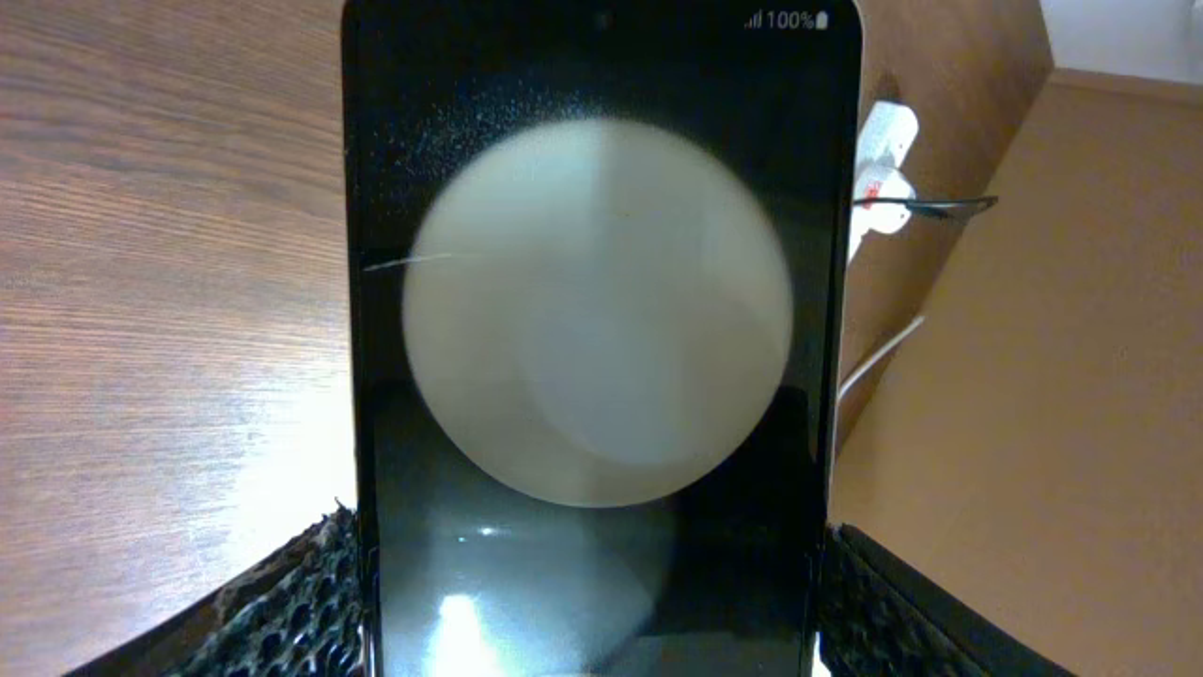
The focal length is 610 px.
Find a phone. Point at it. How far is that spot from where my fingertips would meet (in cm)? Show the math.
Where the fingertips would meet: pixel (596, 555), depth ≈ 9.5 cm
Phone: pixel (604, 143), depth ≈ 8.6 cm
Forward = object depth - fingertip depth = 8.6 - 9.5 = -0.9 cm
Right of the fingertips ≈ 0.1 cm
Down from the fingertips ≈ -6.1 cm
Total distance = √(forward² + right² + down²) = √((-0.9)² + 0.1² + (-6.1)²) = 6.2 cm
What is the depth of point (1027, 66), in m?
0.744
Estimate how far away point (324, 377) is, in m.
0.306
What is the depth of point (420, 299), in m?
0.088
